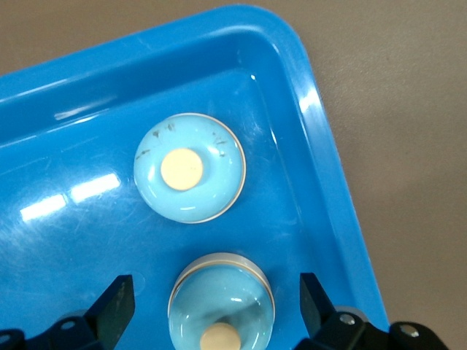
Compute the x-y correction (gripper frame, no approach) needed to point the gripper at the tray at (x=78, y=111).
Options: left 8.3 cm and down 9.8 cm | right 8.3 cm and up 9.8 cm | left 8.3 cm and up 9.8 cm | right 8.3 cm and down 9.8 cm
left 8.3 cm and up 9.8 cm
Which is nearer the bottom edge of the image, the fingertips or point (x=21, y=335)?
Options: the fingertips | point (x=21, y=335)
point (x=21, y=335)
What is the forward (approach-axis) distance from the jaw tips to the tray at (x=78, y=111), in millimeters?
16 mm.
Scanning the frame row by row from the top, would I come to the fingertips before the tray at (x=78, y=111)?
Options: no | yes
no
